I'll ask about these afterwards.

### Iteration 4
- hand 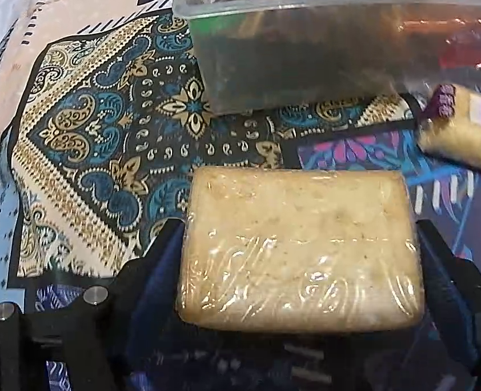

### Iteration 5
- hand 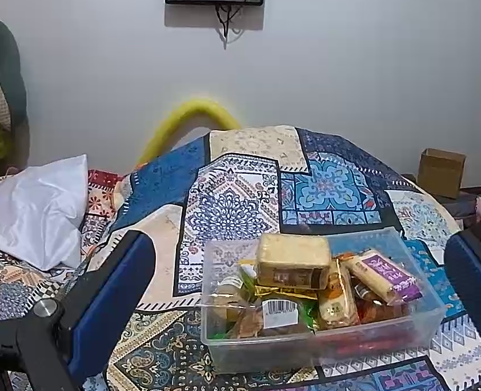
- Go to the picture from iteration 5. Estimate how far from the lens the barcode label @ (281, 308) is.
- Roughly 0.330 meters
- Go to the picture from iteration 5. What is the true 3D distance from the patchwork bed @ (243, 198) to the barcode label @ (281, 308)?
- Roughly 0.324 meters
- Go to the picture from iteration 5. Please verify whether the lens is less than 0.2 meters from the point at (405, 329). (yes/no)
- No
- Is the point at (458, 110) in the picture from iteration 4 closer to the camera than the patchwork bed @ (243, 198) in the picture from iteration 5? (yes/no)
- Yes
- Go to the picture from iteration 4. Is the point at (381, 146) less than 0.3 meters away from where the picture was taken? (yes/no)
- Yes
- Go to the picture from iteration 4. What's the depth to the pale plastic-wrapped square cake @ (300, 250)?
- Roughly 0.103 meters
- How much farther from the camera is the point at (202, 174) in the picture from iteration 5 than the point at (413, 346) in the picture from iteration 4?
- 0.553 meters
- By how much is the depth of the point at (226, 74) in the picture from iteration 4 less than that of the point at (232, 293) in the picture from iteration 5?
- 0.201 meters
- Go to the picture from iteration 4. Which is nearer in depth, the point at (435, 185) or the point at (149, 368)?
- The point at (149, 368)
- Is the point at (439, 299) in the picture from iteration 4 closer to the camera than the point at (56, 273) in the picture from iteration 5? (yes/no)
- Yes
